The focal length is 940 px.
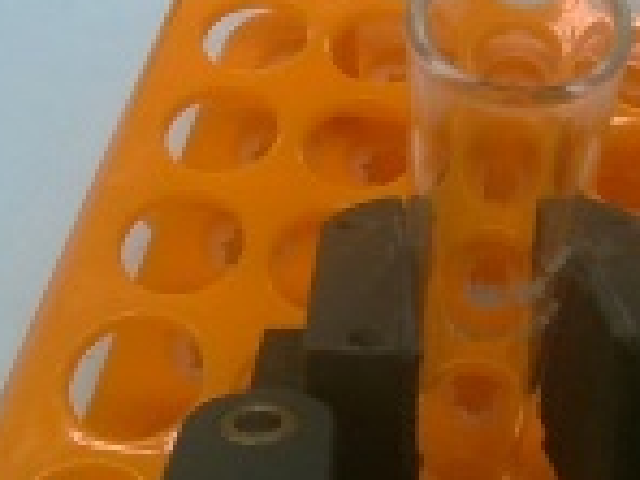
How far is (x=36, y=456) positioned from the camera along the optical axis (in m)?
0.122

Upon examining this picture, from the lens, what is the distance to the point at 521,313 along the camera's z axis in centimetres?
8.6

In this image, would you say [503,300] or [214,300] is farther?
[214,300]

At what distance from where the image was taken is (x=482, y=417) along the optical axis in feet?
0.307

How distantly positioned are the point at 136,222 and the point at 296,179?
2.5 cm

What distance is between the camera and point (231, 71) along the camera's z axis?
0.530 feet

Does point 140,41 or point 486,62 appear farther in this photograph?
point 140,41

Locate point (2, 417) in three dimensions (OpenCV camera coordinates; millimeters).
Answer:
(-42, 24, 128)

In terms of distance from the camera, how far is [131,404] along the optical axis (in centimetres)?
12.6

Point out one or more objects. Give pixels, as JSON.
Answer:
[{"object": "clear tube", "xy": [512, 123]}]

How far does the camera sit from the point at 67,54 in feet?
0.789

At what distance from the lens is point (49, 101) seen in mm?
231

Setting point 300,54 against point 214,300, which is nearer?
point 214,300

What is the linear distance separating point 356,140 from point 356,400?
0.080 meters

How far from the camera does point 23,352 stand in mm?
133

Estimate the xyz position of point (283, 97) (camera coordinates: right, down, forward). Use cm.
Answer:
(-0.6, -2.3, 15.7)

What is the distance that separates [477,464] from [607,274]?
0.088 ft

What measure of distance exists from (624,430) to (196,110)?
10.4 centimetres
